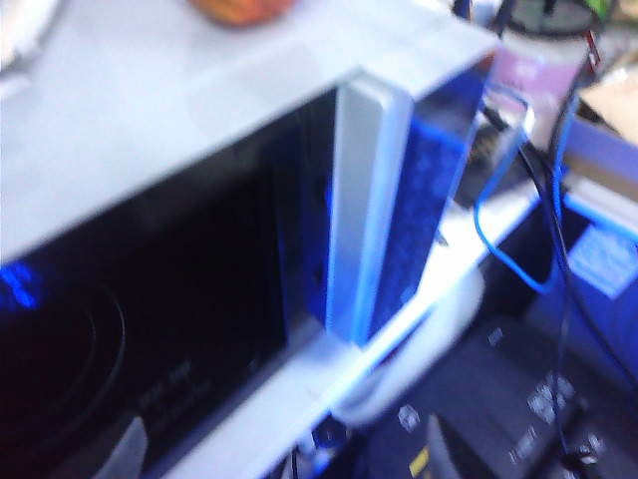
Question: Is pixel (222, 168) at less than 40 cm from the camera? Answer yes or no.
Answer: Yes

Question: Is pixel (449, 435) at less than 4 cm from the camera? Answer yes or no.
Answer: No

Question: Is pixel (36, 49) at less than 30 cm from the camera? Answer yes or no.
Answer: Yes

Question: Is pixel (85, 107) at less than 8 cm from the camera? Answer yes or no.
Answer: No

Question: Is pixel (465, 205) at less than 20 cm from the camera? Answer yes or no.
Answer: No

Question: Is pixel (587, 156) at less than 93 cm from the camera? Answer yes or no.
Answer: Yes

